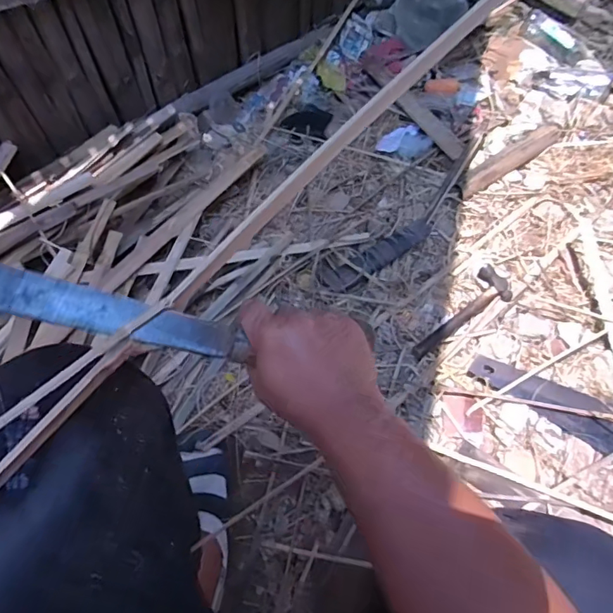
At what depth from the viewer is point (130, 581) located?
38.4 centimetres

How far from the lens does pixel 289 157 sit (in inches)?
41.98

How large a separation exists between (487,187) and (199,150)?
628 mm

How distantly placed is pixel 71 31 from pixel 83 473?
79.9cm

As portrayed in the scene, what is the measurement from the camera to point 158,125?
0.987 metres

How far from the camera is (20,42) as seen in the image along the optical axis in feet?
2.646

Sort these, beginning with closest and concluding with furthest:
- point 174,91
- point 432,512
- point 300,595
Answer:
point 432,512 < point 300,595 < point 174,91

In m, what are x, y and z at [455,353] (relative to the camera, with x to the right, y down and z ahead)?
(0.260, 0.082, 0.859)

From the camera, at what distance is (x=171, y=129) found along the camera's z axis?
3.309 feet

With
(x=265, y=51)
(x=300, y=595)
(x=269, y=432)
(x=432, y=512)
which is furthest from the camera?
(x=265, y=51)

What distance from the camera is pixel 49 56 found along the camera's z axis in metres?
0.852

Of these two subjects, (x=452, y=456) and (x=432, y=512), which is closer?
(x=432, y=512)

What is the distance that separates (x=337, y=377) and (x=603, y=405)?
0.589 meters

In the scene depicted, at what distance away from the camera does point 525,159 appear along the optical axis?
1062 mm

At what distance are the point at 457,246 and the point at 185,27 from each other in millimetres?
713

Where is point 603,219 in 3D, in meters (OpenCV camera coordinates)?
(0.610, -0.179, 1.008)

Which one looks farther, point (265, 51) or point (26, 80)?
point (265, 51)

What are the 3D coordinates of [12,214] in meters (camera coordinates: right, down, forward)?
(-0.511, -0.160, 0.853)

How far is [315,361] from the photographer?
0.366m

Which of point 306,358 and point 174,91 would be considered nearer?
point 306,358

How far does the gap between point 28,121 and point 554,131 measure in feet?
3.591

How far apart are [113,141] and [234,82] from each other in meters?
0.364

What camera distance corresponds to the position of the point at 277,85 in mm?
1197
